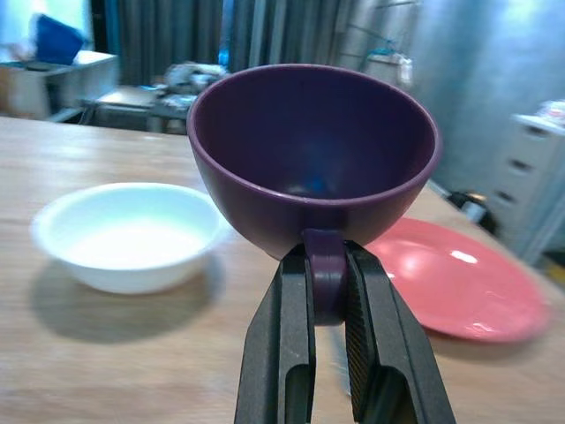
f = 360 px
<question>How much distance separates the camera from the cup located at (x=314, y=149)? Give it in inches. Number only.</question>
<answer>7.1</answer>
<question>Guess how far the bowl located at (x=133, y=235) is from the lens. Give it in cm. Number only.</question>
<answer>35.6</answer>
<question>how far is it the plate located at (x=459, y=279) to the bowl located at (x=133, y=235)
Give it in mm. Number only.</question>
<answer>342</answer>
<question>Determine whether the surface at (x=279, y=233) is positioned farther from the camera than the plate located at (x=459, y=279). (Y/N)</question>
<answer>N</answer>
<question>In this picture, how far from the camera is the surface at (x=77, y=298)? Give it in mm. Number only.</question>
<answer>290</answer>
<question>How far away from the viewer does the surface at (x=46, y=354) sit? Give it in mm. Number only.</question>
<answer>239</answer>
